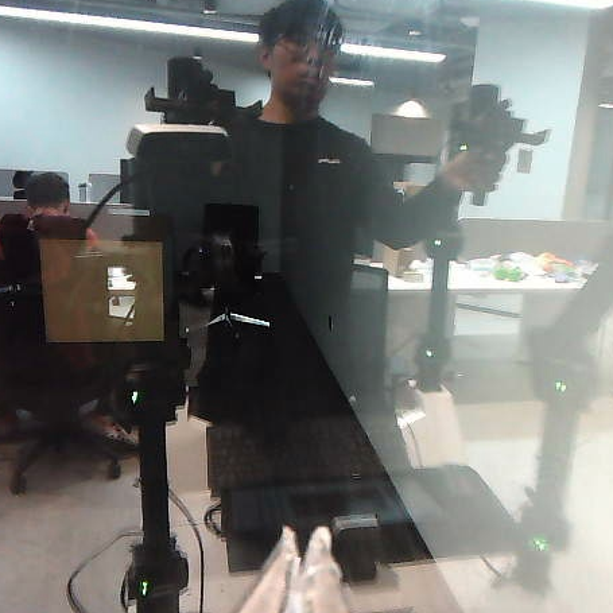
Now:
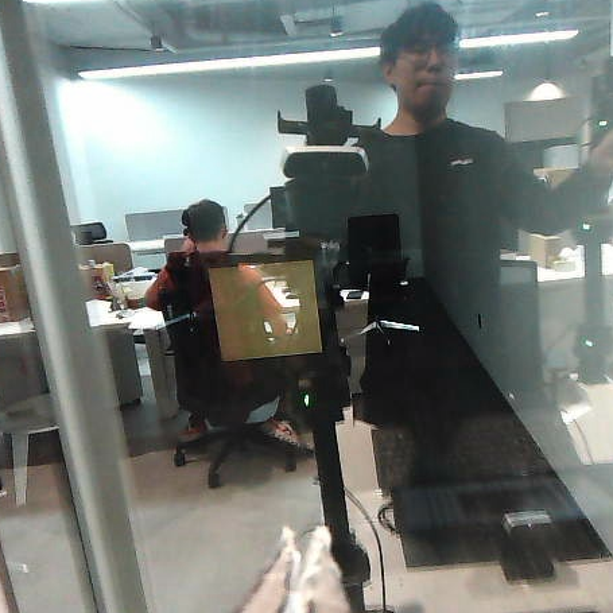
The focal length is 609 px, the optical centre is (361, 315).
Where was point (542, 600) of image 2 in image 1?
[362, 603]
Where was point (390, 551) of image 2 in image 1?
[213, 555]
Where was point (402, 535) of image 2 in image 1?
[228, 538]
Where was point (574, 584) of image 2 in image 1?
[394, 586]
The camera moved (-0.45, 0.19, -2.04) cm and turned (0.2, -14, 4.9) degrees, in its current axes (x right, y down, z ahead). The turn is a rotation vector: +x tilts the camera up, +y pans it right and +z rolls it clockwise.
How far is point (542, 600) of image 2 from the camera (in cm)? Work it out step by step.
Same point in image 1: (362, 603)
Lens distortion: small
Corrected for the turn = (362, 603) rotated by (-0.2, 14, -4.9) degrees = (540, 608)
Shift in y = 608 - 600 = 8 px, too small to triangulate
Depth ~ 98.7 cm
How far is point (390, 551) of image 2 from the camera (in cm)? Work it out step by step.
Same point in image 1: (213, 555)
Lens distortion: small
Corrected for the turn = (213, 555) rotated by (-0.2, 14, -4.9) degrees = (385, 557)
Shift in y = 557 - 551 = 6 px, too small to triangulate
Depth ~ 113.8 cm
